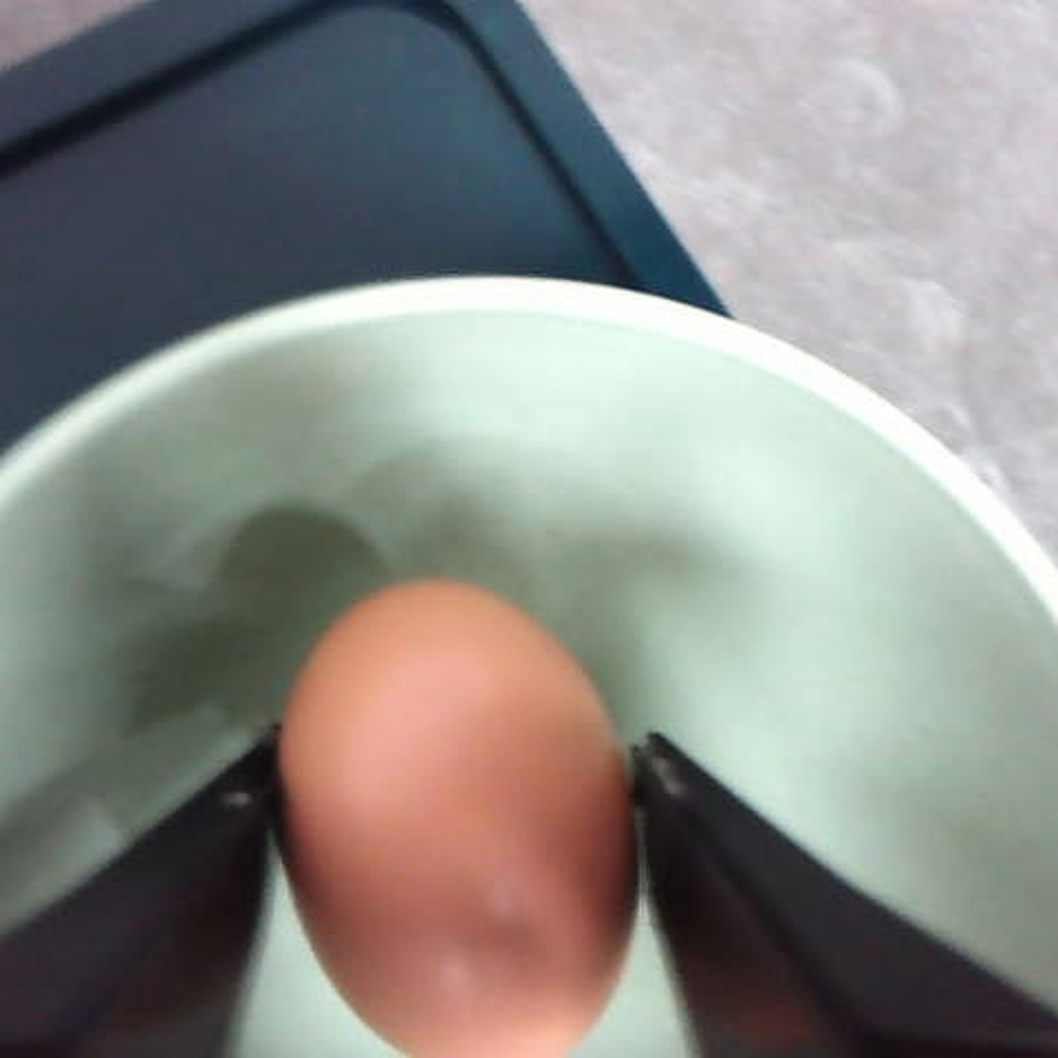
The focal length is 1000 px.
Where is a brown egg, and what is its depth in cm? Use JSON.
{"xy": [463, 858], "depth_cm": 9.9}
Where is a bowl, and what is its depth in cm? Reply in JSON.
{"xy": [781, 578], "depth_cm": 12.2}
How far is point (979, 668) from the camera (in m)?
0.109
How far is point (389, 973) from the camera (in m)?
0.101
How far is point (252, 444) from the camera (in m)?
0.110
